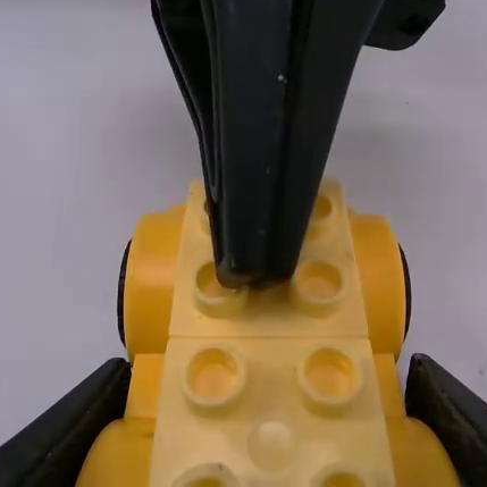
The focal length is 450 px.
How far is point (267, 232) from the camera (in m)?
0.065
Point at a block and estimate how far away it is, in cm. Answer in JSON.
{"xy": [271, 412], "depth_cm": 6.6}
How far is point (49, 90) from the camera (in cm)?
17.8
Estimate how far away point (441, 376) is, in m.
0.080
